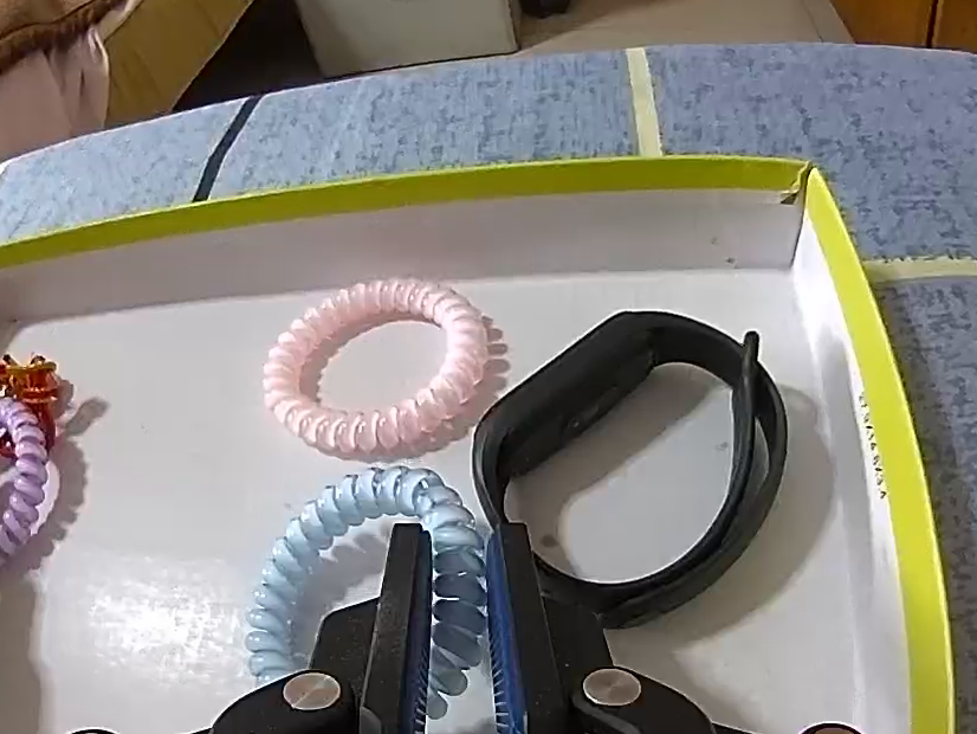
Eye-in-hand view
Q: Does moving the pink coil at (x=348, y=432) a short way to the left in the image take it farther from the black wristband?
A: Yes.
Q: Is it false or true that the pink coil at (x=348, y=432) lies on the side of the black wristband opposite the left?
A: False.
